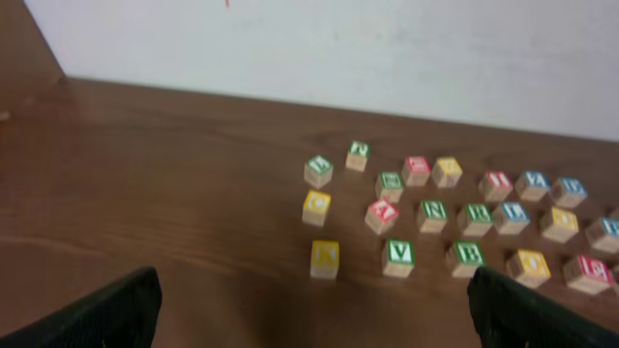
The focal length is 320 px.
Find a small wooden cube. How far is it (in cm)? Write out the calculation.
Location: (398, 251)
Edge pixels: (397, 240), (397, 276)
Span in pixels = 276 − 240 = 36 px
Actual span ≈ 4.3 cm
Depth = focal length × actual span / span in pixels = 320 × 4.3 / 36 = 38.2 cm
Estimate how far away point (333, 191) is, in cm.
45.5
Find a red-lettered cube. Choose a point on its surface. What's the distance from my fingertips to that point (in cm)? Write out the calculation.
Where the fingertips would meet: pixel (308, 285), depth ≈ 9.5 cm
Red-lettered cube: pixel (381, 216), depth ≈ 39.3 cm
Forward = object depth − fingertip depth = 39.3 − 9.5 = 29.8 cm
Right of the fingertips ≈ 8.8 cm
Down from the fingertips ≈ 1.9 cm
Straight-line distance = √(forward² + right² + down²) = √(29.8² + 8.8² + 1.9²) = 31.1 cm
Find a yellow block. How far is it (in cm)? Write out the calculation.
Location: (325, 247)
Edge pixels: (312, 253), (338, 253)
Span in pixels = 338 − 312 = 26 px
Actual span ≈ 2.9 cm
Depth = focal length × actual span / span in pixels = 320 × 2.9 / 26 = 35.7 cm
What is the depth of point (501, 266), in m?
0.39
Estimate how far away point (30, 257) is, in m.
0.36
